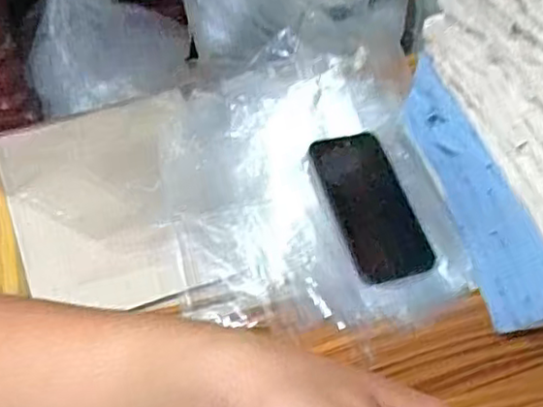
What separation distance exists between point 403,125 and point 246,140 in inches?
6.47

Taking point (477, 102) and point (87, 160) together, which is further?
point (87, 160)

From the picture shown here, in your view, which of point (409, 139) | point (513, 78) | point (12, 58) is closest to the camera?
point (513, 78)

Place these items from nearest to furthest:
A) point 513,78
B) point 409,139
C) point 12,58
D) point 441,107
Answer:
point 513,78, point 441,107, point 409,139, point 12,58

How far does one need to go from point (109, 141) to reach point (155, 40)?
1.19m

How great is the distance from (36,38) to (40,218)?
1.18 metres

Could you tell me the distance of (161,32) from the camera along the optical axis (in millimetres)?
1810

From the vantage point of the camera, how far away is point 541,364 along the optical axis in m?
0.57

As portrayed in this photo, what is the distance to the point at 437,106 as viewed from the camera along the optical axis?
0.62m

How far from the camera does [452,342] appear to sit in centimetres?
58.7

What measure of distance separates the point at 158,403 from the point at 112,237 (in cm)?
32.8

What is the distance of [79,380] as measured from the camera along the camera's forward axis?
0.32m

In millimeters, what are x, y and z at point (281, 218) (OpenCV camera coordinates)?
(10, 15, 644)

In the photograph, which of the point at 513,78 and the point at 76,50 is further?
the point at 76,50

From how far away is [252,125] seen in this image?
70.6 cm

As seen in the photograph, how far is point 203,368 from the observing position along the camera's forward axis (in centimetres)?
30.0

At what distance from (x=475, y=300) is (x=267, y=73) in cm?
35.5

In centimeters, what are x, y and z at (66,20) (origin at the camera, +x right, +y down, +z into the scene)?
(-52.2, -46.5, 169.1)

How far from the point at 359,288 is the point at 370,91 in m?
0.24

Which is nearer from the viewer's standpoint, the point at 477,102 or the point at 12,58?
the point at 477,102

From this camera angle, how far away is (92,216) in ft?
2.08

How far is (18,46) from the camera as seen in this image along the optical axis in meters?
1.68

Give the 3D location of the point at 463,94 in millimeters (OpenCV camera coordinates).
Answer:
(169, -96, 576)
